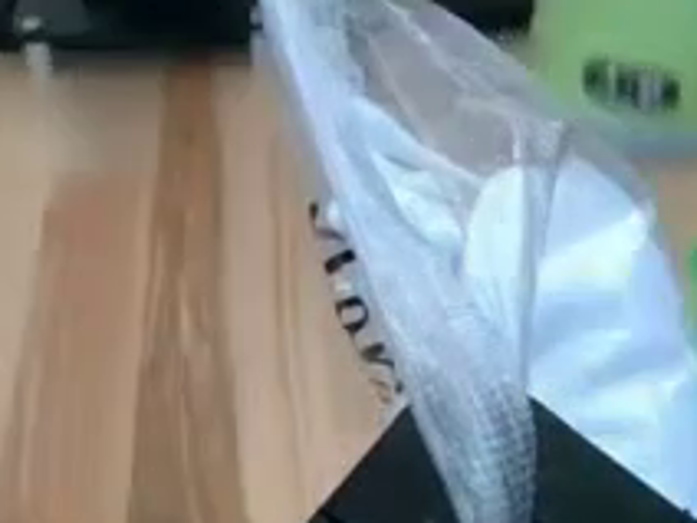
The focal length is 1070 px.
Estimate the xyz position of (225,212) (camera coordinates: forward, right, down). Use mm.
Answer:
(444, -50, -21)

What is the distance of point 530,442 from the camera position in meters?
0.09

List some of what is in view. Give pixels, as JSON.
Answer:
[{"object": "clear crinkly packet", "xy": [435, 202]}]

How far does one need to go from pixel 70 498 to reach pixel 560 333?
0.26 m

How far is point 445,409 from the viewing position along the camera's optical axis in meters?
0.09

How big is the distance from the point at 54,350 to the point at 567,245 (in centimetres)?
29.8

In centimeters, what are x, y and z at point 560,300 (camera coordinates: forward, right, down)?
(12.1, 2.4, 0.4)

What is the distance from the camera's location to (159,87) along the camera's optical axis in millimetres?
506

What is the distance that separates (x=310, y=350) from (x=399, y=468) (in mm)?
307

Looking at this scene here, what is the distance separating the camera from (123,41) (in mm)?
508

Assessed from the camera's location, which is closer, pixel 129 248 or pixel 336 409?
pixel 336 409

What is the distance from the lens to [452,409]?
9.0cm

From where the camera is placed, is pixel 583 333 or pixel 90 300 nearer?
pixel 583 333

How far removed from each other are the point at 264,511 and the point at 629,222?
23.8 centimetres

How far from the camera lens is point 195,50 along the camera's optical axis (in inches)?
20.80

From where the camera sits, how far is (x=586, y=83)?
456 mm

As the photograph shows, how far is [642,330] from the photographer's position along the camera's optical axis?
123 mm

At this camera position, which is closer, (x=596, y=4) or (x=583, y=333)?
(x=583, y=333)
